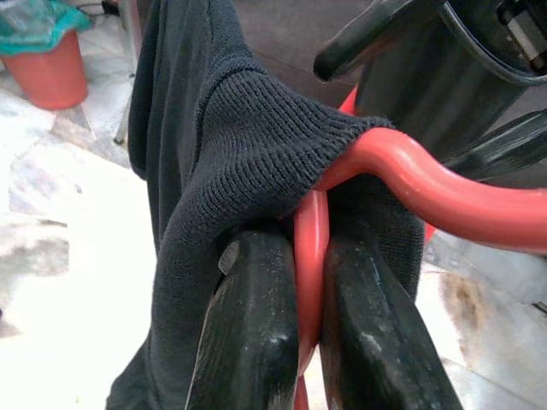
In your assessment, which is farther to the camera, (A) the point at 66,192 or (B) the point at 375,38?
(A) the point at 66,192

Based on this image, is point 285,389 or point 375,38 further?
point 375,38

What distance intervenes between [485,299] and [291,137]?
3.871 feet

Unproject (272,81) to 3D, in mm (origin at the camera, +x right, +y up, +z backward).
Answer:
(-1, 31, -87)

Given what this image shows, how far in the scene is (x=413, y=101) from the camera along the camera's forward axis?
0.558m

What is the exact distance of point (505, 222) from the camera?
0.054m

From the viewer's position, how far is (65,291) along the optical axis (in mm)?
814

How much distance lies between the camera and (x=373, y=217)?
0.084m

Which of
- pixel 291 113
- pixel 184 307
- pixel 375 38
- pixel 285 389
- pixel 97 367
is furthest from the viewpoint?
pixel 97 367

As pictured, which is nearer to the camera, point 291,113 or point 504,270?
point 291,113

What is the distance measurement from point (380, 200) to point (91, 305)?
88.3 cm

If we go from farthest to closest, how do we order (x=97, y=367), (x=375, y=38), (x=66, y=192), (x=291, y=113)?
(x=66, y=192), (x=97, y=367), (x=375, y=38), (x=291, y=113)

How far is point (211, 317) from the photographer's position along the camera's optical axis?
60mm

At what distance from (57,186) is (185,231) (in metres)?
1.078

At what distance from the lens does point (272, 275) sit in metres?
0.063

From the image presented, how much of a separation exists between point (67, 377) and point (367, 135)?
865 mm

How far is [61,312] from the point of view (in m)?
0.786

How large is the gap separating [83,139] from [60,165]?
12.1 centimetres

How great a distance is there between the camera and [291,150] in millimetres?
73

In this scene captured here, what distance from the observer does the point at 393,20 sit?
0.473ft

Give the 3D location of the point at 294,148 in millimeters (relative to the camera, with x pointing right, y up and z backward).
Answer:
(4, 12, -73)

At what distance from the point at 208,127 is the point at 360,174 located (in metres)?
0.048

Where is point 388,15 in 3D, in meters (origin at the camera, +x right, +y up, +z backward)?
(0.047, 0.080, -0.144)
